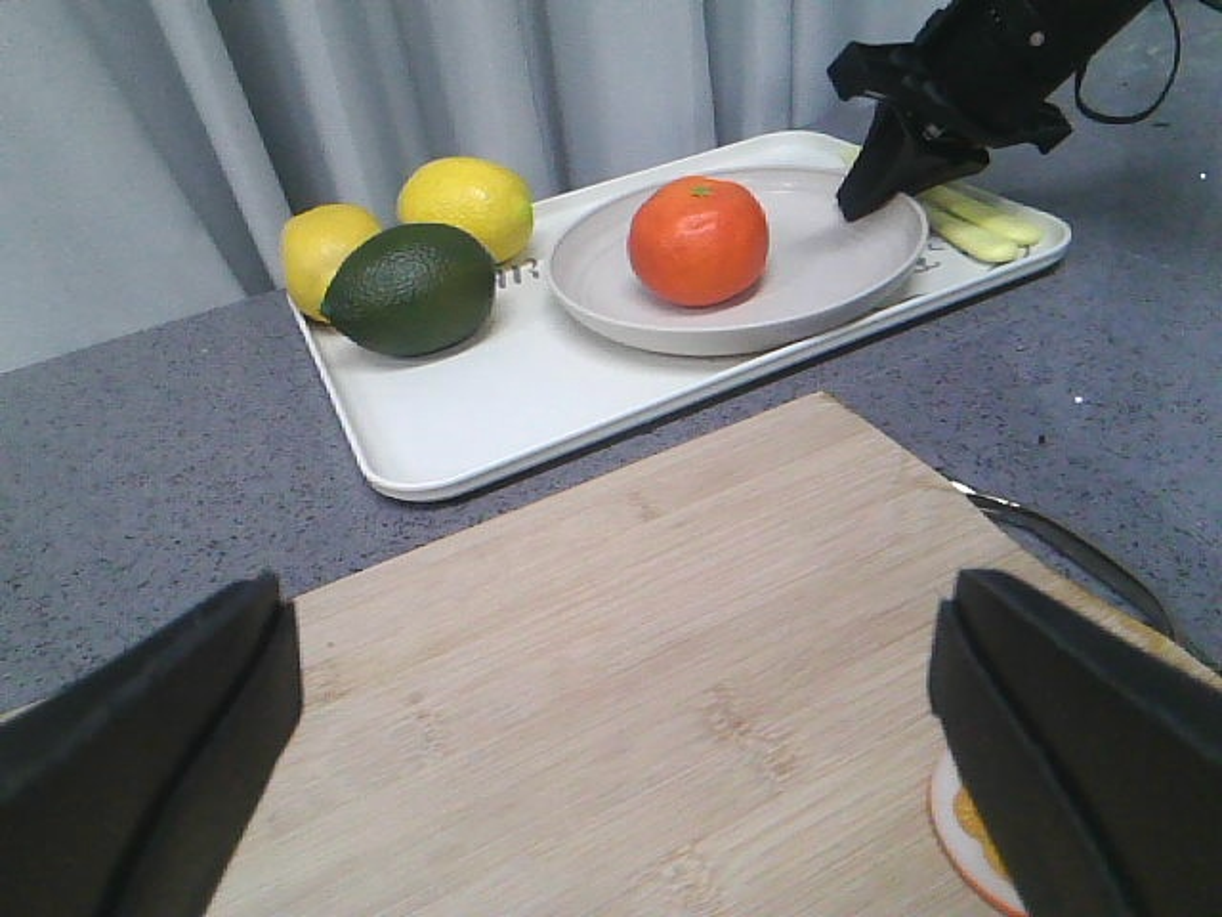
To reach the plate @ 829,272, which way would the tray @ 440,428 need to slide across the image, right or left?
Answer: Right
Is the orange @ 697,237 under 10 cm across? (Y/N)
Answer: Y
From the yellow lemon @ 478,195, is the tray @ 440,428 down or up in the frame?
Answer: Down
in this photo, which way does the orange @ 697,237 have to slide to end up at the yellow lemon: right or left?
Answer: Left
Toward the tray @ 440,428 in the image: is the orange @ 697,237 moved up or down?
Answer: Down
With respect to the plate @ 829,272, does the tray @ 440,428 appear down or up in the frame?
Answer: Down
